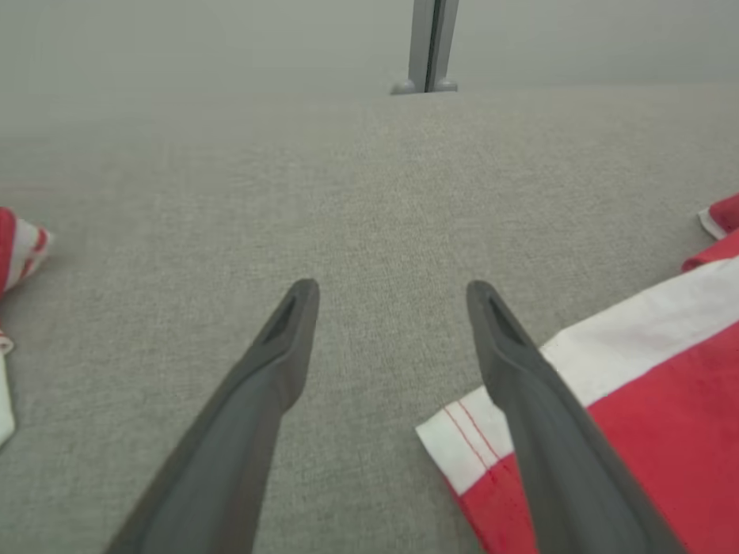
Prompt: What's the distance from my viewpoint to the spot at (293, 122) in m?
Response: 0.288m

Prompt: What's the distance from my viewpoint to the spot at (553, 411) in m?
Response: 0.066m

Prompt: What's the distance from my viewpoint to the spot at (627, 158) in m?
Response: 0.244m

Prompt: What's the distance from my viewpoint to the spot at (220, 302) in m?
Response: 0.180m

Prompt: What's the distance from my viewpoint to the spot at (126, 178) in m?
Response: 0.246m

